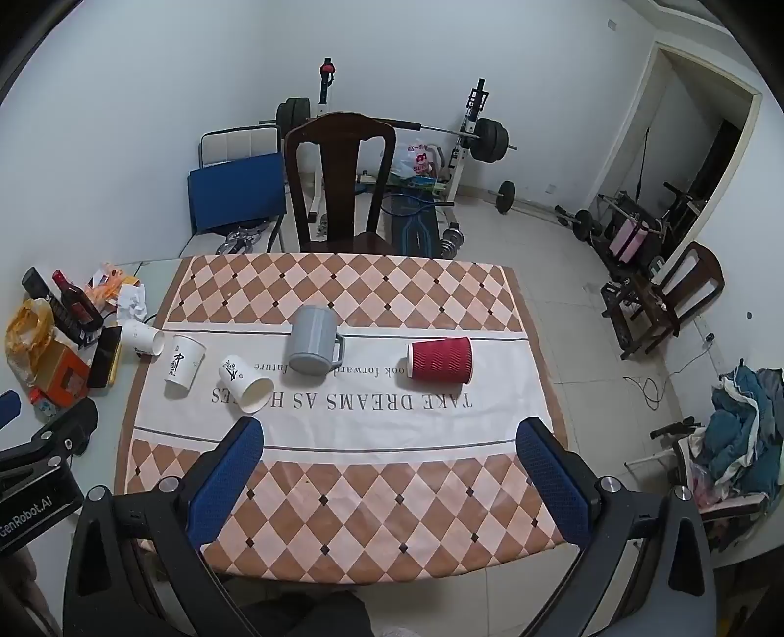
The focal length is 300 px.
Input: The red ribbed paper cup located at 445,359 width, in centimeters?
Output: 7 cm
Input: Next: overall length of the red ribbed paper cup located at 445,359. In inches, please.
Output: 4 in
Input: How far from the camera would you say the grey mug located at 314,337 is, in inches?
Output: 19 in
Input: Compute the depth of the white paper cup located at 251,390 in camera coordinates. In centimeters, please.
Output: 47 cm
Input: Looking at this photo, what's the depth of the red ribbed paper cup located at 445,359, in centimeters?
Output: 51 cm
